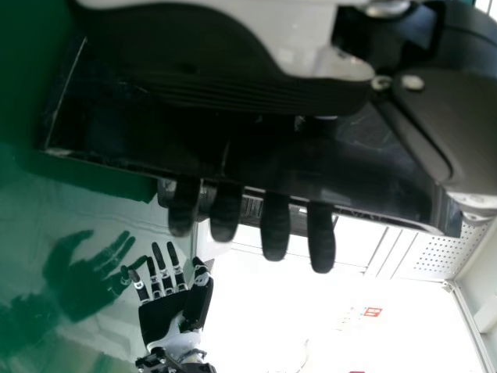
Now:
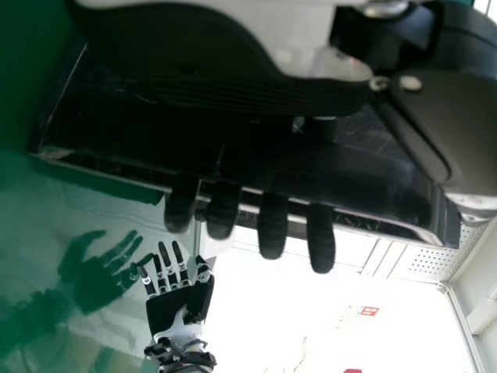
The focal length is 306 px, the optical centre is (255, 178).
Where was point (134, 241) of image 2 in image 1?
[125, 242]
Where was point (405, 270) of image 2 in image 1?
[410, 270]
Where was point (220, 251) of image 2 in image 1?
[220, 251]
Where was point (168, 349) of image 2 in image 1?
[162, 361]
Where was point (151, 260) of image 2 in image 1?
[145, 262]
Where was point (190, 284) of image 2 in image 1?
[186, 288]
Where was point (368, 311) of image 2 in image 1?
[371, 312]
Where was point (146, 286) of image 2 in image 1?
[138, 291]
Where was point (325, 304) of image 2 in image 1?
[328, 305]
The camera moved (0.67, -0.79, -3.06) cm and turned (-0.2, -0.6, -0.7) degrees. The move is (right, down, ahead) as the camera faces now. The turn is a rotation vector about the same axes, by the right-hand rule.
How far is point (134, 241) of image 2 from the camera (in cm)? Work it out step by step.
Match in image 1: (125, 242)
Lens distortion: too large to triangulate
Depth ~ 37.9 cm
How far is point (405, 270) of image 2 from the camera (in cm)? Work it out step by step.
Match in image 1: (410, 270)
Lens distortion: too large to triangulate
Depth ~ 84.1 cm
